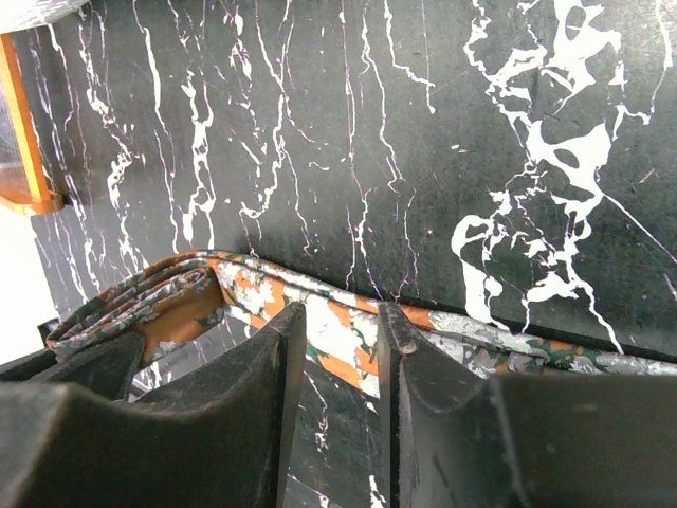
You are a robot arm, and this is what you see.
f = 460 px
Question: What distance is the spot at pixel (x=205, y=474) from the camera at (inches)? Answer in JSON.
Answer: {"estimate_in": 2.5}

Question: At what distance from the camera does the spot at pixel (x=570, y=103) appear (inches)? Answer in JSON.
Answer: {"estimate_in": 5.9}

Question: Which is further into the scene, the spot at pixel (x=627, y=184) or the spot at pixel (x=115, y=363)? Answer in JSON.
Answer: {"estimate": "spot at pixel (x=115, y=363)"}

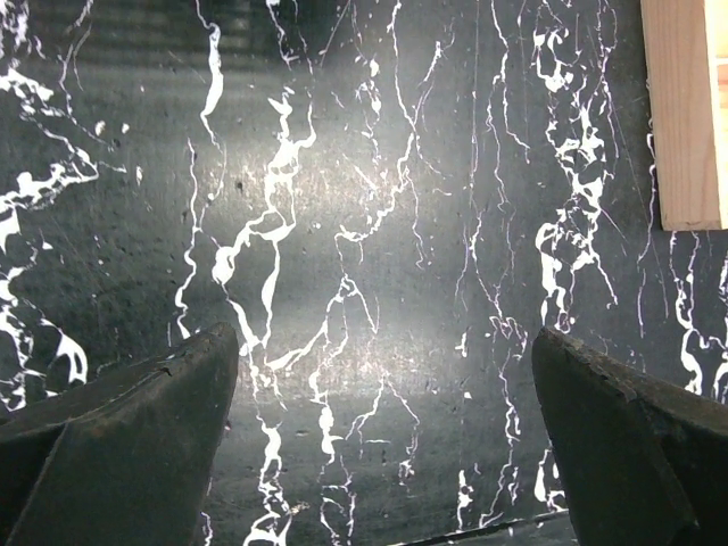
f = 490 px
Question: What distance is the spot at pixel (x=207, y=106) from the camera at (inches)? Answer in JSON.
Answer: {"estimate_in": 10.7}

Question: At what distance from the camera does the spot at pixel (x=473, y=99) appear (inches)? Answer in JSON.
Answer: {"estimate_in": 12.5}

Question: Which is further into the scene, the spot at pixel (x=98, y=338) or the spot at pixel (x=491, y=217)? Answer in JSON.
Answer: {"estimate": "spot at pixel (x=491, y=217)"}

